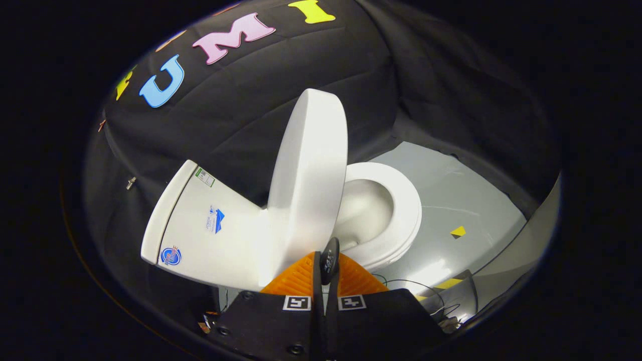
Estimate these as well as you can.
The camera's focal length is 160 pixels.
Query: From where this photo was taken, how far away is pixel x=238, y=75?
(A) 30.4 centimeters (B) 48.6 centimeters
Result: (B)
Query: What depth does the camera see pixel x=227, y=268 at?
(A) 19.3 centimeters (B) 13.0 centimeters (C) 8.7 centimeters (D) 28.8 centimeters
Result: (D)
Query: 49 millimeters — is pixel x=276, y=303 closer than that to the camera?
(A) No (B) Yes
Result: (A)
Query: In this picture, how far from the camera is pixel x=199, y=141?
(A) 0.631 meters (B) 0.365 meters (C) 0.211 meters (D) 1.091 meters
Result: (A)
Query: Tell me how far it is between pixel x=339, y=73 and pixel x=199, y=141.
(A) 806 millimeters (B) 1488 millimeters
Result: (A)
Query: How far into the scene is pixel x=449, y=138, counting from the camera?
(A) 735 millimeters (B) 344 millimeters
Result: (A)
